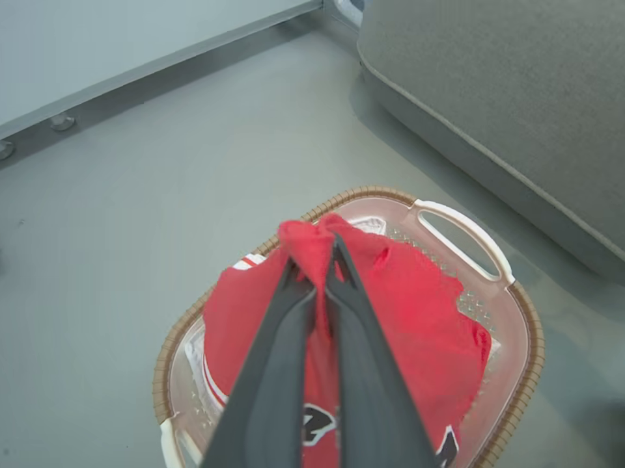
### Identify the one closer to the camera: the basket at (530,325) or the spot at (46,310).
the basket at (530,325)

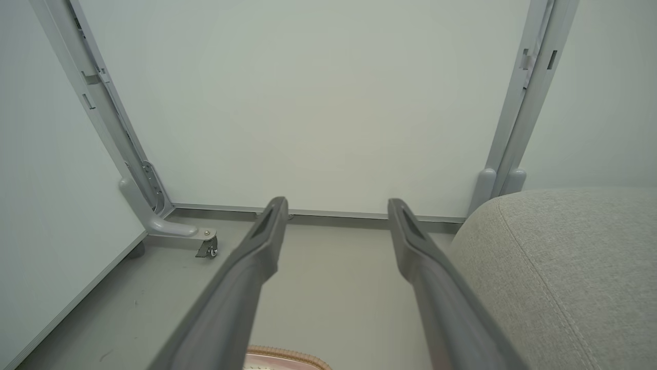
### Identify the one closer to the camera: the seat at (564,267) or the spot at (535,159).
the seat at (564,267)

